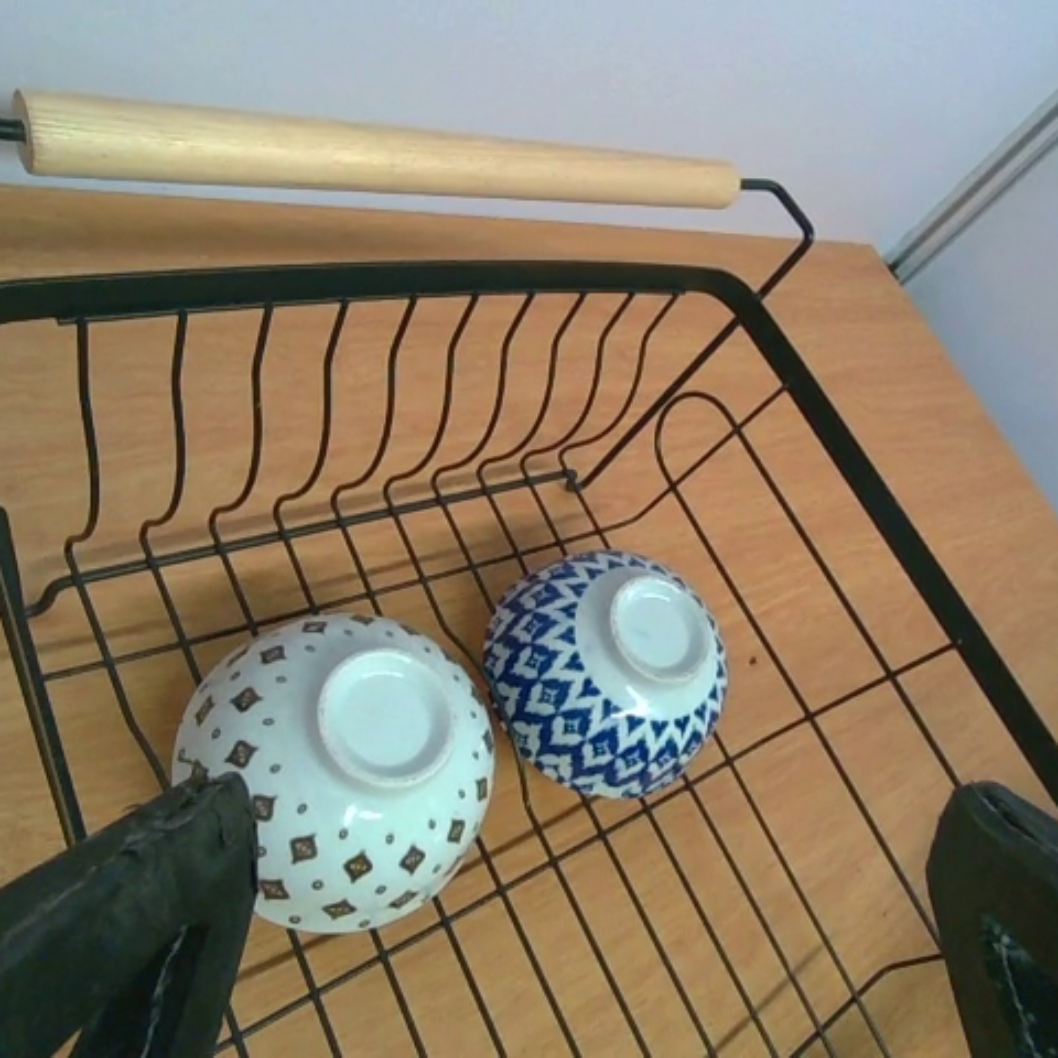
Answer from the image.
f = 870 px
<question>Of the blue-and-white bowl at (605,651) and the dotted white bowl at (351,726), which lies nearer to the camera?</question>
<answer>the dotted white bowl</answer>
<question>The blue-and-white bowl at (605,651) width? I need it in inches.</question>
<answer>about 4.0 inches</answer>
